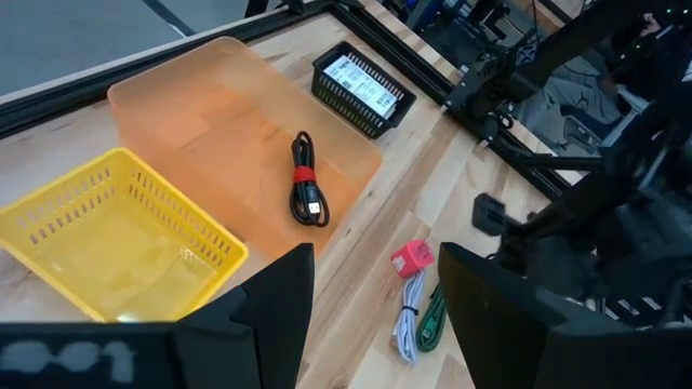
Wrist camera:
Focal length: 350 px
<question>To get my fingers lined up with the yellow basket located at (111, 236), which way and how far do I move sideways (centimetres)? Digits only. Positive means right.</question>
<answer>-22.7</answer>
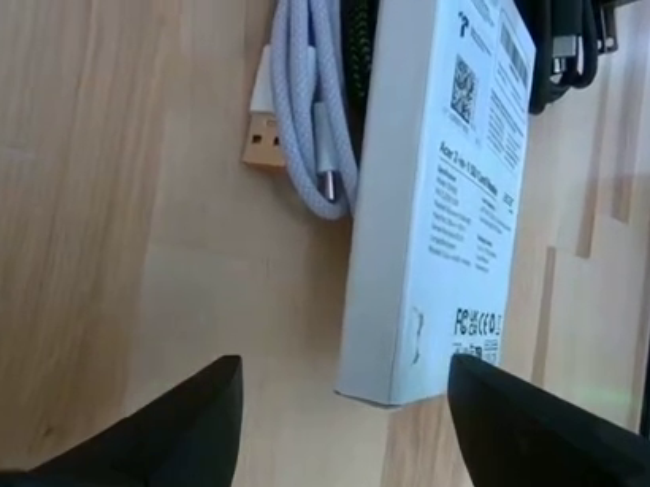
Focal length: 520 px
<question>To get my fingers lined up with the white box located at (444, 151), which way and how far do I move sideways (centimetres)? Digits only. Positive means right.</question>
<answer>+2.2</answer>
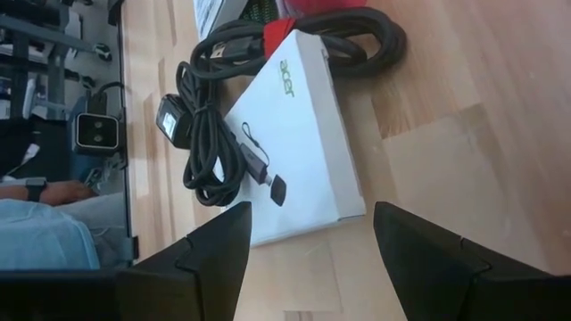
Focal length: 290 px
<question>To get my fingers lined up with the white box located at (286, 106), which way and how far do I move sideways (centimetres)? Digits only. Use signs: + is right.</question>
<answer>-1.1</answer>
